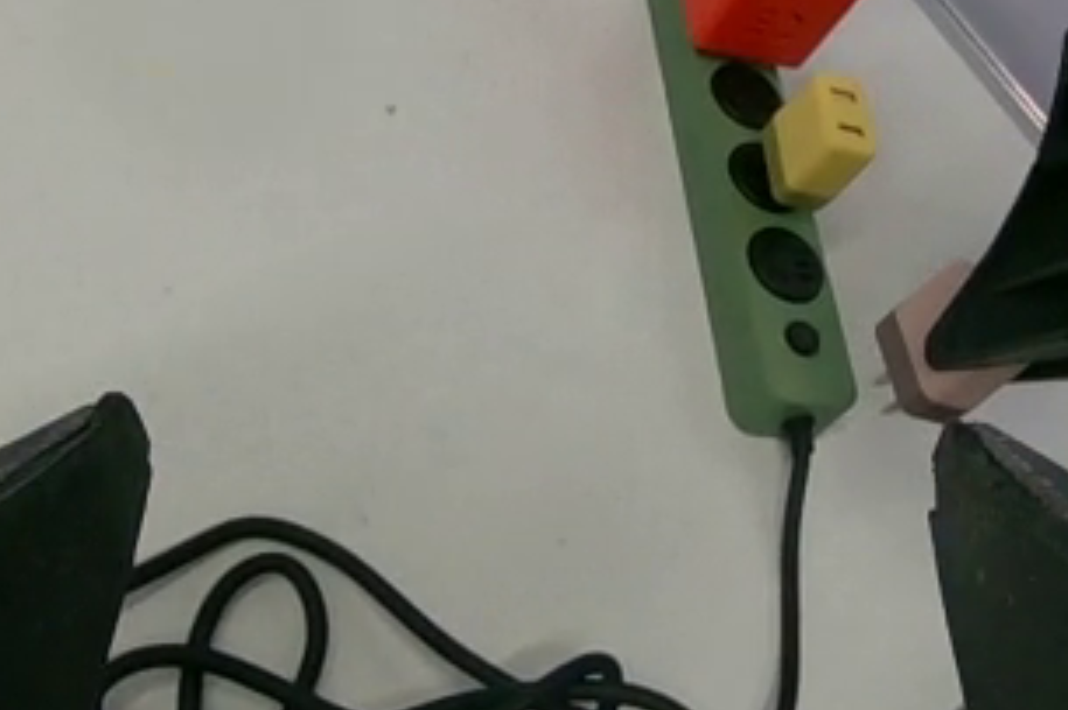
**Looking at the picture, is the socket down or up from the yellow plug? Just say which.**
down

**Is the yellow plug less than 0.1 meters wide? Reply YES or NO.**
YES

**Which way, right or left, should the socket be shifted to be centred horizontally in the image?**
left

